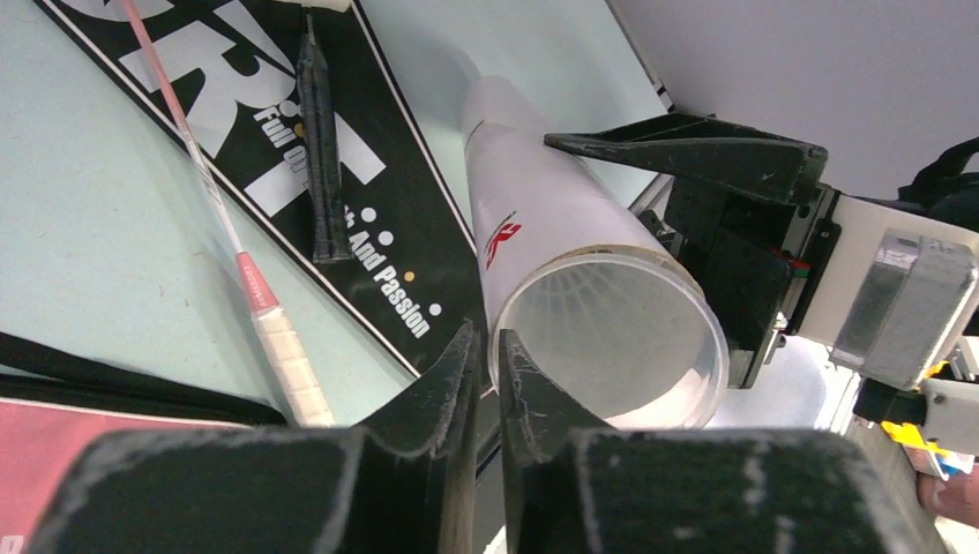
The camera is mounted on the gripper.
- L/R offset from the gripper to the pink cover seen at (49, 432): 27.6 centimetres to the left.
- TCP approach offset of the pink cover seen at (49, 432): 4.1 centimetres.
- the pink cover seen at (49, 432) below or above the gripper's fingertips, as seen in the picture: Below.
